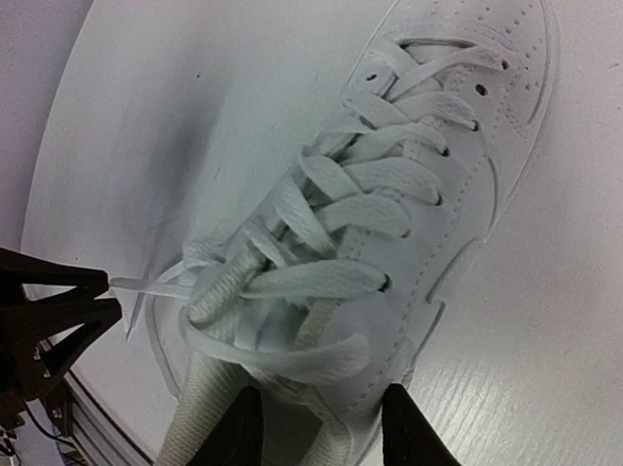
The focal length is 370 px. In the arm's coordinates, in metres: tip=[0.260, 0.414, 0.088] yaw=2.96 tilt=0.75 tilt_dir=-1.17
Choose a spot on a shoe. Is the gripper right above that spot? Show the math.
Shoe: pixel (320, 309)
Spot straight below the gripper: (331, 398)
Gap right in the picture ~ 0.007 m (measured in the arm's xy plane; from this camera angle, the point appears left of the landing spot)
Gap up in the picture ~ 0.028 m
Picture right, in the arm's axes = (cos(yaw), sin(yaw)) = (cos(2.96), sin(2.96)) = (-0.984, 0.181)
Picture up, in the arm's axes = (-sin(yaw), cos(yaw)) = (-0.181, -0.984)
Move = gap right * picture right + gap up * picture up = 0.007 * (-0.984, 0.181) + 0.028 * (-0.181, -0.984) = (-0.012, -0.026) m
Target = tip + move = (0.260, 0.414) + (-0.012, -0.026) = (0.248, 0.388) m
Distance to move = sqrt((-0.012)**2 + (-0.026)**2) = 0.029 m
Lined up (within 0.02 m)? 0.029 >= 0.02, so no
